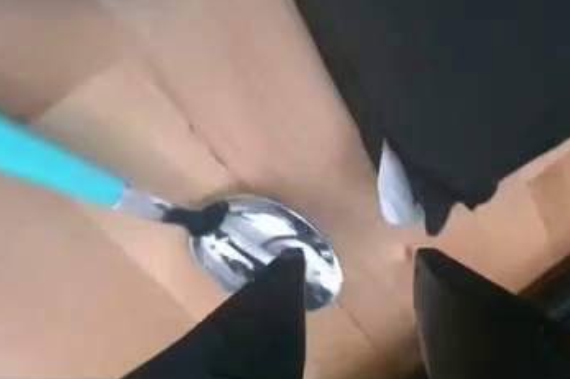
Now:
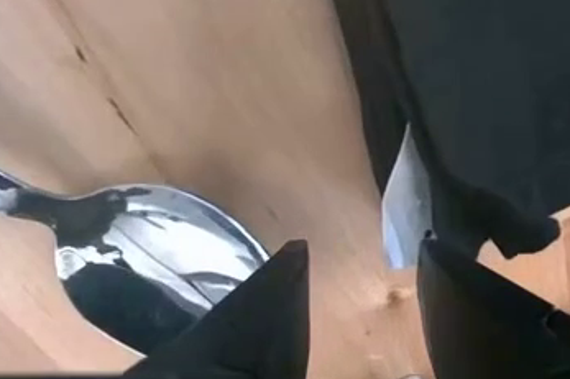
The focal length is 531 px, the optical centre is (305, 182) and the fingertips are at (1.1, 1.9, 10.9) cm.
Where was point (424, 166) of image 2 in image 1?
[401, 163]
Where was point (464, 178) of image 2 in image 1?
[430, 166]
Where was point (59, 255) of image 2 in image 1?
[192, 241]
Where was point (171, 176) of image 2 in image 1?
[251, 188]
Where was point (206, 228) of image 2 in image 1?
[275, 216]
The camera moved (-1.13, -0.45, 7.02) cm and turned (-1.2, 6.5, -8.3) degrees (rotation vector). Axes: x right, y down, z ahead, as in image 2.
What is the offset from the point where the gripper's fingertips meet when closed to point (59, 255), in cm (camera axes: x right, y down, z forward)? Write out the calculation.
Same point in image 1: (192, 241)
Lens distortion: small
Corrected for the turn = (192, 241) rotated by (1.2, -6.5, 8.3) degrees = (121, 210)
Shift in x = 121 - 59 = 62 px
Pixels from centre = 121 - 305 = -184 px
Depth = (focal length * move right - pixels from centre * move ahead) / shift = (531 * (-1.13) - (-184) * 7.02) / 62 = (-600.03 - (-1291.68)) / 62 = 691.65 / 62 = 11.2 cm
Right of the camera = (x - centre x) * depth / focal length = (59 - 305) * 11.2 / 531 = -5.2 cm
Down from the camera = (y - centre y) * depth / focal length = (255 - 182) * 11.2 / 531 = 1.5 cm
Offset = (right, down, depth) - fingertips = (-5.2, 1.5, 11.2) - (1.1, 1.9, 10.9) = (-6.3, -0.4, 0.3) cm
Would closing now pinch that exact spot? no
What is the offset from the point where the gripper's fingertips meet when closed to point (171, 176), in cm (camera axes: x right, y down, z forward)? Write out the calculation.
Same point in image 1: (251, 188)
Lens distortion: small
Corrected for the turn = (251, 188) rotated by (1.2, -6.5, 8.3) degrees = (190, 164)
Shift in x = 190 - 171 = 19 px
Pixels from centre = 190 - 305 = -115 px
Depth = (focal length * move right - pixels from centre * move ahead) / shift = (531 * (-1.13) - (-115) * 7.02) / 19 = (-600.03 - (-807.3)) / 19 = 207.27 / 19 = 10.9 cm
Right of the camera = (x - centre x) * depth / focal length = (171 - 305) * 10.9 / 531 = -2.8 cm
Down from the camera = (y - centre y) * depth / focal length = (176 - 182) * 10.9 / 531 = -0.1 cm
Offset = (right, down, depth) - fingertips = (-2.8, -0.1, 10.9) - (1.1, 1.9, 10.9) = (-3.9, -2.0, 0.0) cm
Would closing now pinch that exact spot? no
